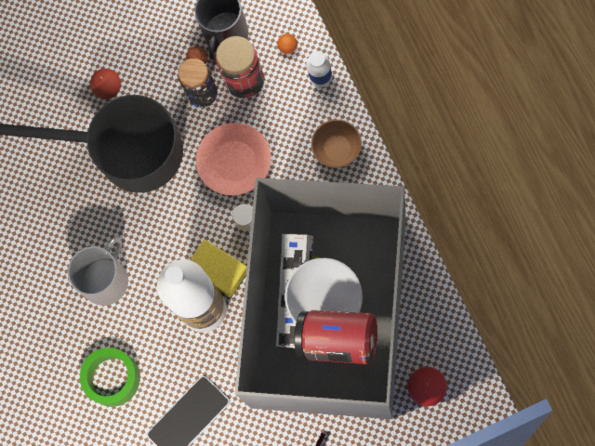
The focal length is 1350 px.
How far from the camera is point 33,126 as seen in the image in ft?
8.326

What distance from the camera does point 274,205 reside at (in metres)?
2.519

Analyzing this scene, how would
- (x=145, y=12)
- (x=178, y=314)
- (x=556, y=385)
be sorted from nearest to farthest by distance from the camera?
(x=178, y=314) → (x=145, y=12) → (x=556, y=385)

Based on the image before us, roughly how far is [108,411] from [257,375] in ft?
0.941

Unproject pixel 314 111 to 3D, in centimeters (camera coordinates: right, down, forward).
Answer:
(3.3, -21.7, 261.0)

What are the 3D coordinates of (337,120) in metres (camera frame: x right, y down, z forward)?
(0.077, -0.196, 2.566)

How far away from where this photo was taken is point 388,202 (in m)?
2.422

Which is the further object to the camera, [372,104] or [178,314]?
[372,104]

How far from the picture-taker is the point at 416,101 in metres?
3.458

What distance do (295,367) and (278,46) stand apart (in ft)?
2.051

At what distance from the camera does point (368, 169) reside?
2.571 metres

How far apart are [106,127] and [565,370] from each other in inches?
51.94

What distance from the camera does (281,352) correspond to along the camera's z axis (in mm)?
2497

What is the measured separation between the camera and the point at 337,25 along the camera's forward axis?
3529 millimetres

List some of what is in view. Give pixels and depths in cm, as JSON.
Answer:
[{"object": "bowl", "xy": [336, 143], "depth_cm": 258.5}, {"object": "mug", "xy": [99, 274], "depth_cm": 256.5}]

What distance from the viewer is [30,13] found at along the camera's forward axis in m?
2.716

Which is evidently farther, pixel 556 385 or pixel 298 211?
pixel 556 385

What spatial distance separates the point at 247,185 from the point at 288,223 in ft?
0.354
